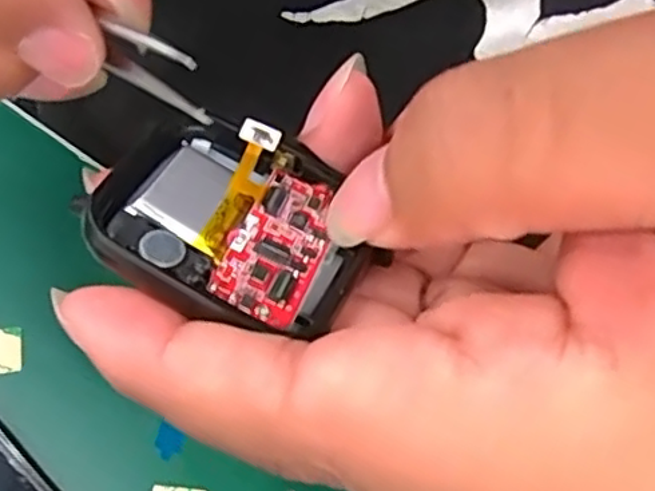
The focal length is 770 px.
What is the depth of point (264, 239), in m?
0.13
